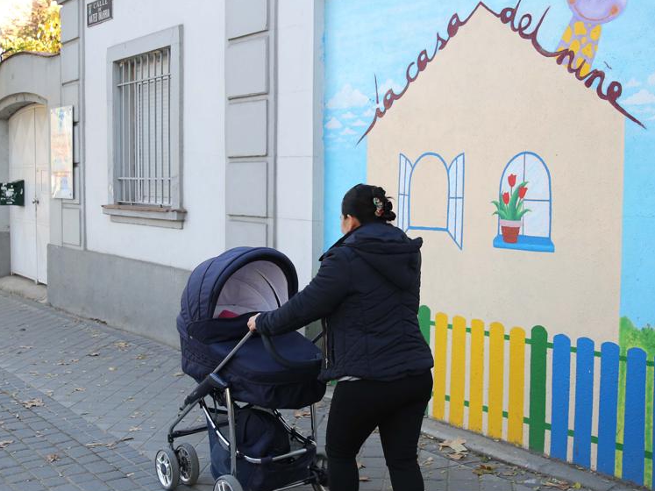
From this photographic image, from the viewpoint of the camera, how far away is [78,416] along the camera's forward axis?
649 centimetres

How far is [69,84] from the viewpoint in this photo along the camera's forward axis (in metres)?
11.4

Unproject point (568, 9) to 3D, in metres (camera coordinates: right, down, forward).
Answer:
(1.43, -1.40, 5.15)

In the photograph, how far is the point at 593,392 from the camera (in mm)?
5014

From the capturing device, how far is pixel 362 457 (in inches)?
216

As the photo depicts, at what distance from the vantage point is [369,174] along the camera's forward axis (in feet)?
22.0

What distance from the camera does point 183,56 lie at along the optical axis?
9.05 m

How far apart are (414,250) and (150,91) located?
672cm

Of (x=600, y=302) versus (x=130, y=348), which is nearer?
(x=600, y=302)

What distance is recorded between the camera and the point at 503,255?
5.58 m

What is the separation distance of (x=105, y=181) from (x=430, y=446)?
20.6 ft

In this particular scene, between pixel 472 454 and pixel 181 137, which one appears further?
pixel 181 137

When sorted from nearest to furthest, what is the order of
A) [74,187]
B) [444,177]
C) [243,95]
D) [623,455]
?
[623,455] < [444,177] < [243,95] < [74,187]

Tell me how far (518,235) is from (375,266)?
6.43 feet

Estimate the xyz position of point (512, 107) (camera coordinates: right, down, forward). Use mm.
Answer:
(1167, -871, 5480)

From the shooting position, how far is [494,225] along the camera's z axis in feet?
18.5

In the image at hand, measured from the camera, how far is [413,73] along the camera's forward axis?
6255 mm

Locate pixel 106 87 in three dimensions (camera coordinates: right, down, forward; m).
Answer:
(-2.62, -1.88, 10.50)

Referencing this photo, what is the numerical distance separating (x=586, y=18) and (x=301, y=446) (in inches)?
116

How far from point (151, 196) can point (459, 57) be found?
16.6 feet

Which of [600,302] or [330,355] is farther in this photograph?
[600,302]

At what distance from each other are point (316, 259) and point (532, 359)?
2320 millimetres

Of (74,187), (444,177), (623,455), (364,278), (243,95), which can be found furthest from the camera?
(74,187)
